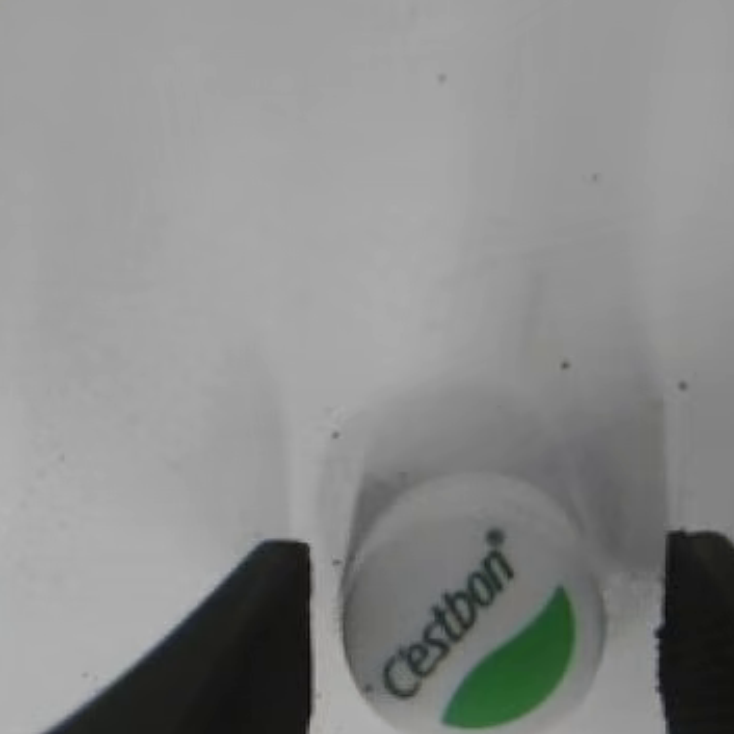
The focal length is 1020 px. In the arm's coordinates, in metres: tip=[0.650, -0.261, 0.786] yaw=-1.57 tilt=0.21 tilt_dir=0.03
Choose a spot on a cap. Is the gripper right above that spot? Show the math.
Cap: at (473, 633)
Spot straight below the gripper: (492, 615)
Gap right in the image ≈ -0.002 m
Gap up in the image ≈ 0.002 m
Image right, in the arm's axes = (cos(yaw), sin(yaw)) = (cos(-1.57), sin(-1.57)) = (0.001, -1.000)
Image up, in the arm's axes = (-sin(yaw), cos(yaw)) = (1.000, 0.001)
Move = gap right · image right + gap up · image up = -0.002 · (0.001, -1.000) + 0.002 · (1.000, 0.001) = (0.002, 0.002) m
New position = tip + move = (0.650, -0.261) + (0.002, 0.002) = (0.652, -0.259) m
Distance to move = √(0.002² + 0.002²) = 0.003 m
Lined up (within 0.02 m)? 0.003 < 0.02, so yes
